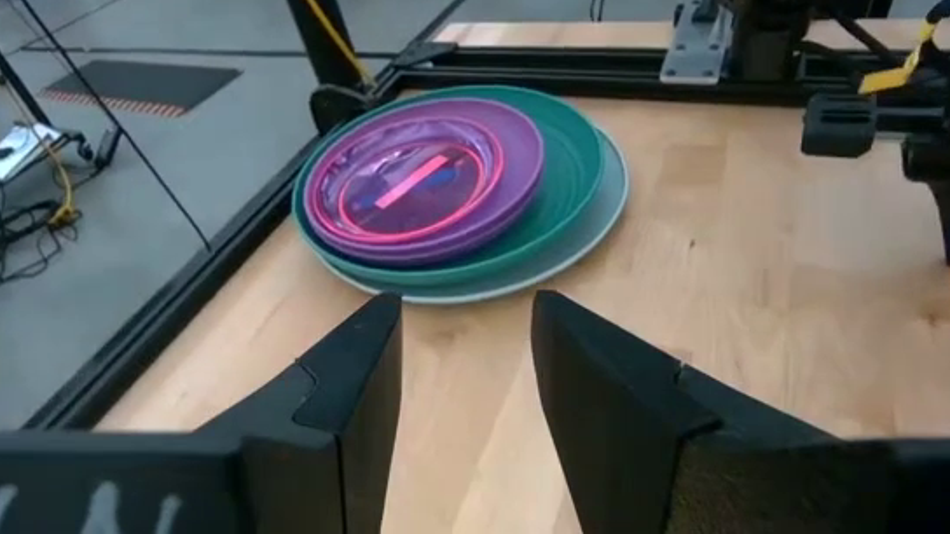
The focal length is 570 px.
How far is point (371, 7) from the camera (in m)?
3.621
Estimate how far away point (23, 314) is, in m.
2.017
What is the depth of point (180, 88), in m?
3.330
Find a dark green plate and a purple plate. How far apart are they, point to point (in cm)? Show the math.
Dark green plate: pixel (571, 170), depth ~ 43.0 cm
Purple plate: pixel (493, 116), depth ~ 48.4 cm
Gap across the image ~ 7.3 cm
Depth gap = 48.4 - 43.0 = 5.4 cm
Total distance = sqrt(gap across the image**2 + depth gap**2) = sqrt(7.3**2 + 5.4**2) = 9.1 cm
